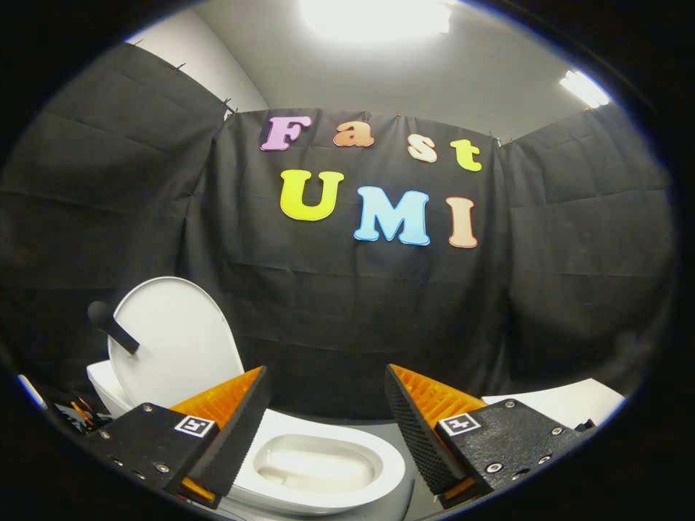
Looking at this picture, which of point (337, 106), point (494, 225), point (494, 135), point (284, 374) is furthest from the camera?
point (337, 106)

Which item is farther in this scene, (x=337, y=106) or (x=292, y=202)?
(x=337, y=106)

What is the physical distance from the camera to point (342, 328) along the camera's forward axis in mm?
1010

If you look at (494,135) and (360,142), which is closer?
(360,142)

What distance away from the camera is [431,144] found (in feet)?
3.867

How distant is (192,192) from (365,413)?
5.242 ft

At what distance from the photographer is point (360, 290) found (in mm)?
1037

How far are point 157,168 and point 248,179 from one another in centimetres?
48.5

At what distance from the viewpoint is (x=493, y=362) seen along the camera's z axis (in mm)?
947

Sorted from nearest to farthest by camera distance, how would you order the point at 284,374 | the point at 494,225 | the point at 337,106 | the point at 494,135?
the point at 284,374 < the point at 494,225 < the point at 494,135 < the point at 337,106

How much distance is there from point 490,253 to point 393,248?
53.3 centimetres

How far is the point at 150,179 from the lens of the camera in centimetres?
73.8

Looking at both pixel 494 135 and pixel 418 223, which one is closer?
pixel 418 223

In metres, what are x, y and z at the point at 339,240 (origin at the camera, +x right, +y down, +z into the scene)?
(-0.034, -0.103, 1.064)

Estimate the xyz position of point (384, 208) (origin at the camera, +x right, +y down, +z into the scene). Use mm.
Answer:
(179, -287, 1098)

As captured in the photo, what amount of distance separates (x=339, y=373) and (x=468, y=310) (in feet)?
2.338

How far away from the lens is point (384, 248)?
3.506 feet

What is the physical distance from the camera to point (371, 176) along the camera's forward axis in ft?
3.683

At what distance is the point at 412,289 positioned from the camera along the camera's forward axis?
104.9 cm

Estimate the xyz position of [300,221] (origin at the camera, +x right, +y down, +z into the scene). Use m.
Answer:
(-0.217, -0.211, 1.070)

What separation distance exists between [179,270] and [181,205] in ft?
1.223

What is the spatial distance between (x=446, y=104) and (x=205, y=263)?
2.463m

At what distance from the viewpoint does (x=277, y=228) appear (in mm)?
1053
